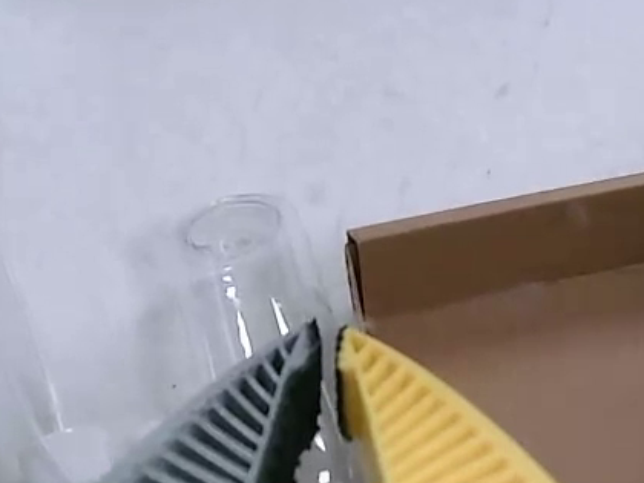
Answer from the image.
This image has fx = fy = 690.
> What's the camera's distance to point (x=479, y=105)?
268 mm
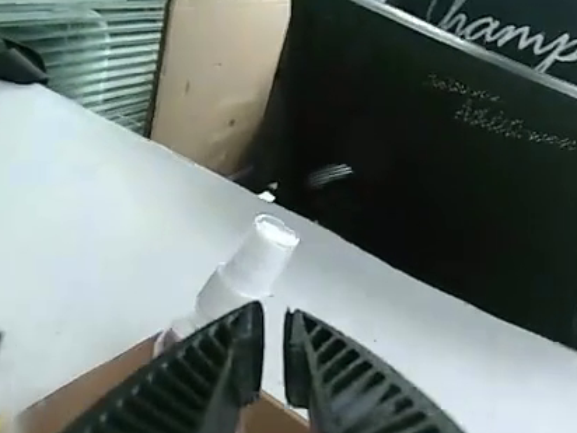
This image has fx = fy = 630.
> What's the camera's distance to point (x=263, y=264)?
243 mm
